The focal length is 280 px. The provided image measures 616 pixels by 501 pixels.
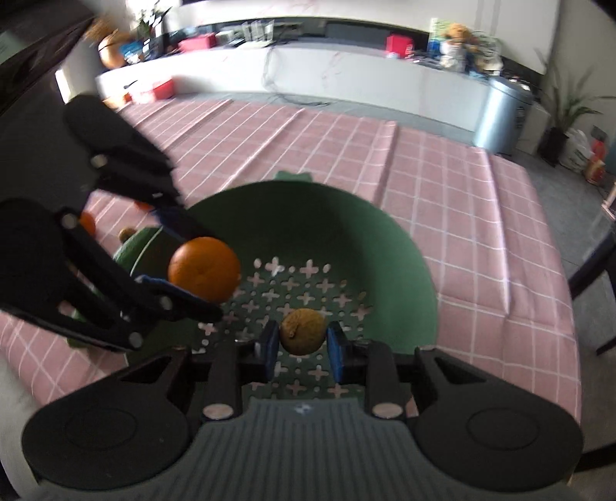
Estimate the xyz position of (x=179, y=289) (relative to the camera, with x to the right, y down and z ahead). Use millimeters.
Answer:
(-64, 16, 139)

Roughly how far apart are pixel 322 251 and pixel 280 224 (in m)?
0.044

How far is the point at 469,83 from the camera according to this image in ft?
3.714

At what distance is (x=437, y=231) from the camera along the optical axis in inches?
11.84

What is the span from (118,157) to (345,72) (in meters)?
1.612

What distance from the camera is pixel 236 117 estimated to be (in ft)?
1.593

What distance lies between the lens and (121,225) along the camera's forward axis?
0.315 m

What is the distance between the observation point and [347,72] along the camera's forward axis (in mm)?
1356

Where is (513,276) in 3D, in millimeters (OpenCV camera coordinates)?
(234, 19, 259)

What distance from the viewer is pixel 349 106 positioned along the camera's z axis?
144.3 cm

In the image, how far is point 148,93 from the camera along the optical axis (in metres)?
1.591

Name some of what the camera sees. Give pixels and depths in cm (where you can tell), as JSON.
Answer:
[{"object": "green cucumber", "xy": [134, 247], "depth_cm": 24.9}, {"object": "pink checked tablecloth", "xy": [442, 166], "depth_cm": 38.3}, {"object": "small brown fruit", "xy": [301, 332], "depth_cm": 13.3}, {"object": "orange", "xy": [88, 222]}]

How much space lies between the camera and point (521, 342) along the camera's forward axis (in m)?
0.211

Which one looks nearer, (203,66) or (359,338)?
(359,338)

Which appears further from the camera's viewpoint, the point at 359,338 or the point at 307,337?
the point at 359,338

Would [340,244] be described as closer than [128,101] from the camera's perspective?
Yes

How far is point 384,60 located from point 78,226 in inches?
64.21

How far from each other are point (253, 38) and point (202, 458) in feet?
6.883
